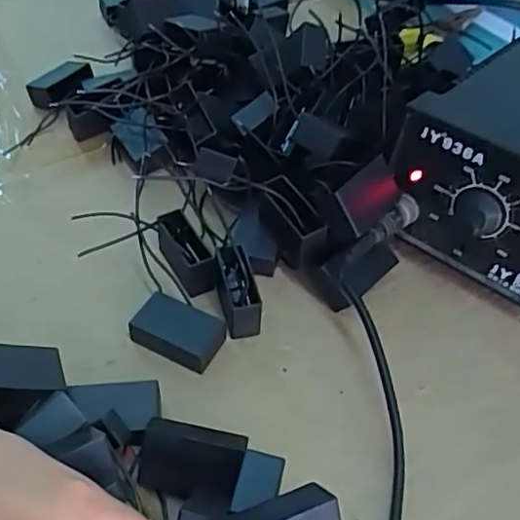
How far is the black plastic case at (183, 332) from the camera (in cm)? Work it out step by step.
Edges: (137, 311), (218, 351)
Actual size ≈ 5.1 cm
Size in the image = √((218 − 137)² + (351 − 311)²) = 90 px
Focal length ≈ 610 px
Distance from the camera = focal length × actual size / size in the image = 610 × 5.1 / 90 = 34.6 cm
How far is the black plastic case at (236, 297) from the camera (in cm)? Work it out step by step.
Edges: (224, 245), (251, 337)
Actual size ≈ 5.6 cm
Size in the image = √((251 − 224)² + (337 − 245)²) = 96 px
Distance from the camera = focal length × actual size / size in the image = 610 × 5.6 / 96 = 35.6 cm
